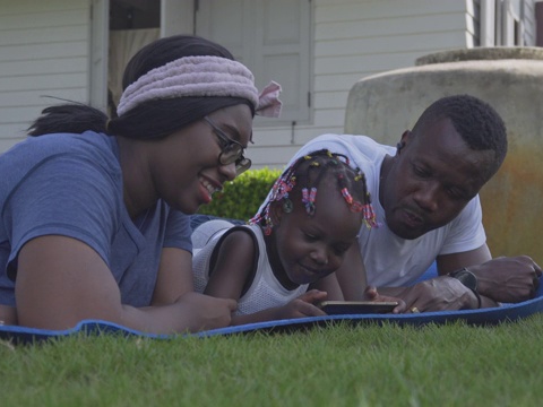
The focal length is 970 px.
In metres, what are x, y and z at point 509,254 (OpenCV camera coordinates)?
(1.62, 0.35, 6.59)

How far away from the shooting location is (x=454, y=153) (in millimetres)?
4097

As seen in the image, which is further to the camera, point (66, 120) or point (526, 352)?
point (66, 120)

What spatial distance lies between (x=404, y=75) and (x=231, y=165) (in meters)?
3.88

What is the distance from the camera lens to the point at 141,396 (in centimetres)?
219

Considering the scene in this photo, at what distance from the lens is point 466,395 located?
2243 millimetres

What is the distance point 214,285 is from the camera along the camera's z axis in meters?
4.01

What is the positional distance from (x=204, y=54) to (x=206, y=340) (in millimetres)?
1114

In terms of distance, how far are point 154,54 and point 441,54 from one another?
4.32 meters

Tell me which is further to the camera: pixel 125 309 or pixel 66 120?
pixel 66 120

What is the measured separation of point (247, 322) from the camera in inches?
149

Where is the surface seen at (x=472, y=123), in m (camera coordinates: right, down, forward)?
(0.87, -0.35, 4.20)

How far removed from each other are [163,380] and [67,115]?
1.73m

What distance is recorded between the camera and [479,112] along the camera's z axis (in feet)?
14.2

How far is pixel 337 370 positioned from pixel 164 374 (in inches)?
18.3

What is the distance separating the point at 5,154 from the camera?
3.24 metres

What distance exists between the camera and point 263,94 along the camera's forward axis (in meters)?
4.04

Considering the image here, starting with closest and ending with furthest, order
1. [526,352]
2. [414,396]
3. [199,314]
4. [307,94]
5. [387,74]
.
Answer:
[414,396], [526,352], [199,314], [387,74], [307,94]

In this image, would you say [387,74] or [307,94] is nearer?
[387,74]

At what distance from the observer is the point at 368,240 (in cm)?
447

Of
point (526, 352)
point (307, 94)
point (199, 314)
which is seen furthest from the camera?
point (307, 94)

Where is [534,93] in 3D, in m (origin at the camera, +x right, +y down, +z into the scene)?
(1.83, -0.77, 6.72)

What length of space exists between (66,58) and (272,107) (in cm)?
799
